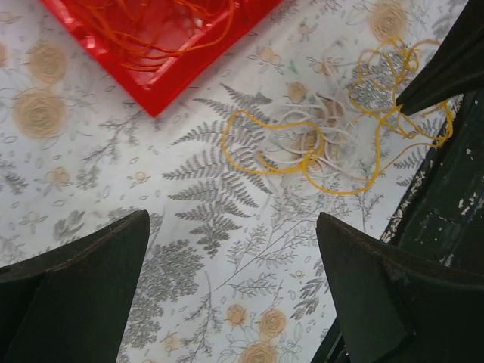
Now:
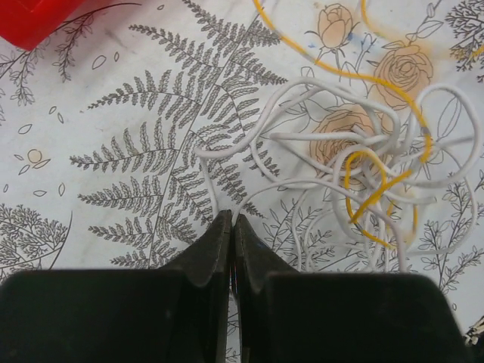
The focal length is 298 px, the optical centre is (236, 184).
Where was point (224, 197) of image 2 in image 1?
[251, 185]
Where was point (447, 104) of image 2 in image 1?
[352, 125]
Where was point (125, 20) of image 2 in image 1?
[190, 96]
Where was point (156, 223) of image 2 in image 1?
[215, 205]
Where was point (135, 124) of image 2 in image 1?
[199, 151]
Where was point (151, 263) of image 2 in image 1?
[213, 229]
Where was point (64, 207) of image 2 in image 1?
[159, 204]
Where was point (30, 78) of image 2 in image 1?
[136, 131]
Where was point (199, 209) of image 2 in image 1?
[238, 194]
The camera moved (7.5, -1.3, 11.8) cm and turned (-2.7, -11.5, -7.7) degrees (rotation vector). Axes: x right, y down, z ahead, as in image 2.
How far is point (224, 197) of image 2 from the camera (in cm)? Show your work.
Same point in image 1: (251, 185)
Lens distortion: small
With the camera's turn undone = (251, 185) rotated by (2.7, 11.5, 7.7) degrees = (313, 177)
Shift in x = 313 - 224 = 89 px
Pixels from centre = 313 - 236 = 77 px
Depth = (focal length * move right - pixels from centre * move ahead) / shift = (298 * 7.5 - 77 * 11.8) / 89 = (2235 - 908.6) / 89 = 1326.4 / 89 = 14.9 cm
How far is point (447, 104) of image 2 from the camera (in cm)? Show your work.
Same point in image 1: (352, 125)
Lens distortion: small
With the camera's turn undone = (352, 125) rotated by (2.7, 11.5, 7.7) degrees = (438, 125)
Shift in y = 125 - 104 = 21 px
Pixels from centre = 125 - 184 = -59 px
Depth = (focal length * move down - pixels from centre * move ahead) / shift = (298 * (-1.3) - (-59) * 11.8) / 21 = (-387.4 - (-696.2)) / 21 = 308.8 / 21 = 14.7 cm
